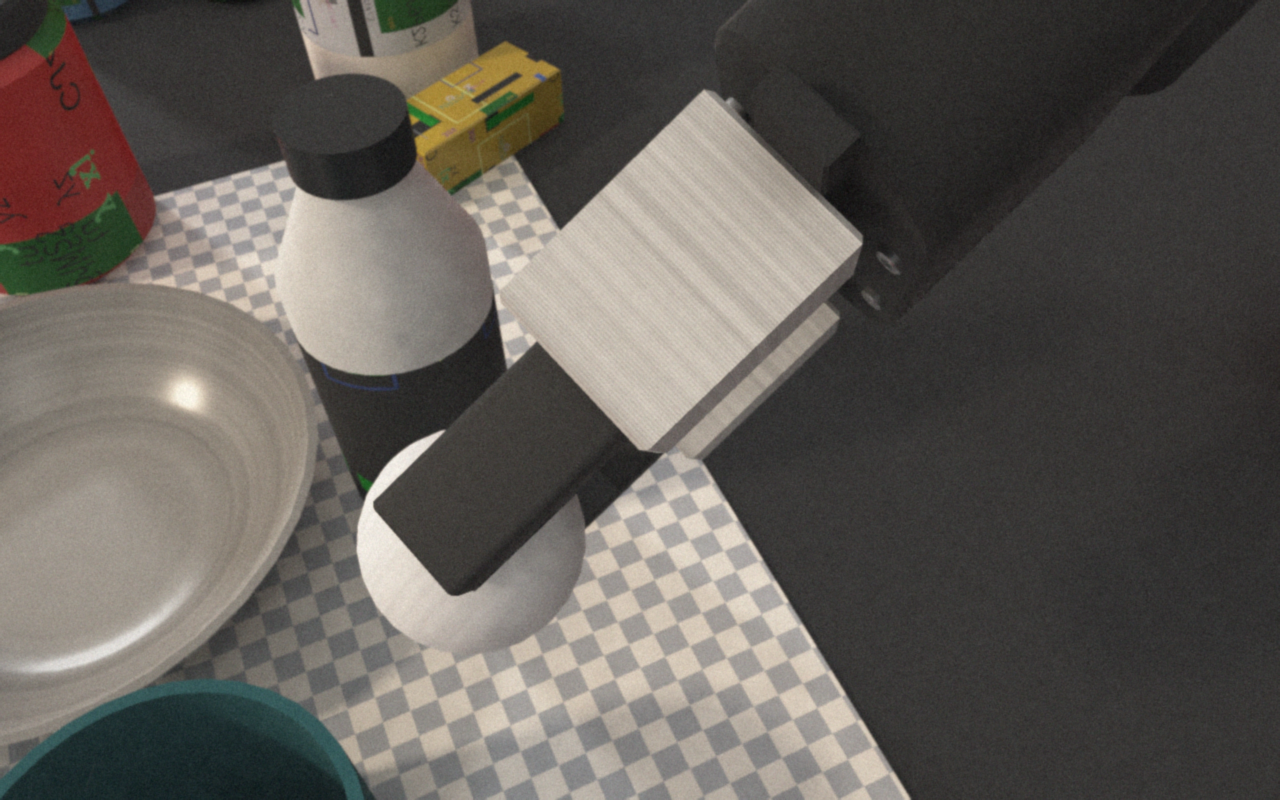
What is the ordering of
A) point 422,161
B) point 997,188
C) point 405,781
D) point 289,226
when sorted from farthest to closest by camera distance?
1. point 422,161
2. point 405,781
3. point 289,226
4. point 997,188

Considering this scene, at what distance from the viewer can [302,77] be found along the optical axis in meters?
0.499

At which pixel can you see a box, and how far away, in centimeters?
(484,114), 43.0 centimeters

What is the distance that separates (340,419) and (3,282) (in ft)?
0.651

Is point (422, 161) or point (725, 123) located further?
point (422, 161)

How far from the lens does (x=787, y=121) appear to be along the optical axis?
4.93 inches

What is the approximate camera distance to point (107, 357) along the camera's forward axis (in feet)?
1.183

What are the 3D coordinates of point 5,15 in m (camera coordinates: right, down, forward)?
(-0.206, -0.125, 0.334)

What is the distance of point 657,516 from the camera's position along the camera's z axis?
339 mm

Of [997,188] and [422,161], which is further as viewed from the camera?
[422,161]

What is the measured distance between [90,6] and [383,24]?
202 millimetres

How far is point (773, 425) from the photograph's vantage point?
364mm

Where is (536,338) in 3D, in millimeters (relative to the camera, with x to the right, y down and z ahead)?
(-14, -8, 140)

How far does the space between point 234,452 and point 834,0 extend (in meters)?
0.277

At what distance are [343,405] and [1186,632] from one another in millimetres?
259

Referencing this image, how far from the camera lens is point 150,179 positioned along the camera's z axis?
0.452 metres

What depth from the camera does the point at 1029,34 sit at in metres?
0.129

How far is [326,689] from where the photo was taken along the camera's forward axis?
30.2 centimetres
